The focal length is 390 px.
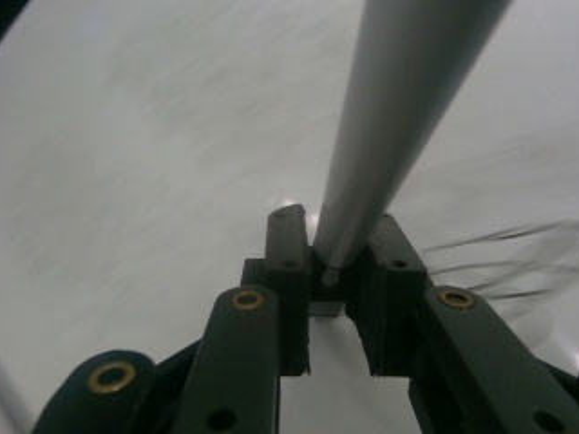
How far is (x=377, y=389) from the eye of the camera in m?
0.11

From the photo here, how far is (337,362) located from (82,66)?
0.22 metres

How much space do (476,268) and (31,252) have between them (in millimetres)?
195

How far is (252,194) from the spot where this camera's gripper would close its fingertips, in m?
0.05

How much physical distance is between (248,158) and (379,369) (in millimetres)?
99

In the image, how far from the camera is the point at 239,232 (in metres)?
0.14

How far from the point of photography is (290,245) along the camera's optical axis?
0.281 ft

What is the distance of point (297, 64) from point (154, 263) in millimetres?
99

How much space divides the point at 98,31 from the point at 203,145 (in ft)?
0.43

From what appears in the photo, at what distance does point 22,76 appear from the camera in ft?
0.83

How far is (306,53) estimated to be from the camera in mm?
161

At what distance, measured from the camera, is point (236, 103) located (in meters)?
0.17

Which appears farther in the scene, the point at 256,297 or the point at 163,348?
the point at 163,348

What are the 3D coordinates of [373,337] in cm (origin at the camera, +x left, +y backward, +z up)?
(-1.7, -7.9, -2.4)

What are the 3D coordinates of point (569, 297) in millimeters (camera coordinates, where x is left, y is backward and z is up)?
(-70, -98, -20)

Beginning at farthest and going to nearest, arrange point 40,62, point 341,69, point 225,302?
point 40,62, point 341,69, point 225,302

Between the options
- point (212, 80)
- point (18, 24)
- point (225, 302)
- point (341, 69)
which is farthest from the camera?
point (18, 24)

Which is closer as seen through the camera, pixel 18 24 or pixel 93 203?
pixel 93 203

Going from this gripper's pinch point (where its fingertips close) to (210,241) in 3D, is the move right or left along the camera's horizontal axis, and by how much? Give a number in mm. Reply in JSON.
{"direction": "left", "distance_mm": 39}

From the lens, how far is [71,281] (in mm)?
172

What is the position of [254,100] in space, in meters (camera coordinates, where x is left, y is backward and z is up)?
(0.015, -0.164, 0.049)

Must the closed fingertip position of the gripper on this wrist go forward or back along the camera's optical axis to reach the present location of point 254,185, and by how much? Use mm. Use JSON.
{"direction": "forward", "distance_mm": 37}

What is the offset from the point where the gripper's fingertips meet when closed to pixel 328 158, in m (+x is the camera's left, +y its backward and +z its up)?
(-0.004, -0.028, 0.027)

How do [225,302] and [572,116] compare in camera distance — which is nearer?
[225,302]

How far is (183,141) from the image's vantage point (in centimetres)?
17.3

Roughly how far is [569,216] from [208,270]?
0.373ft

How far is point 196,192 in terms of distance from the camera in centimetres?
16.0
